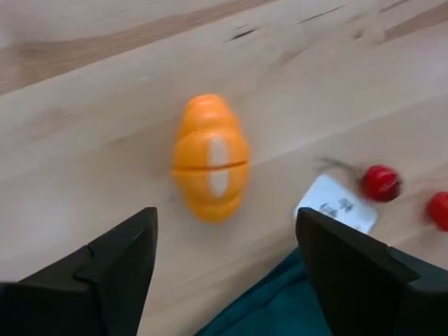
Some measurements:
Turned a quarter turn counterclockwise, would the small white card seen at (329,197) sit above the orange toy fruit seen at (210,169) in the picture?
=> Yes
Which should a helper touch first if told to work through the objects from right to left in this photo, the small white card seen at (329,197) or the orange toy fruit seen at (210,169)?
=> The small white card
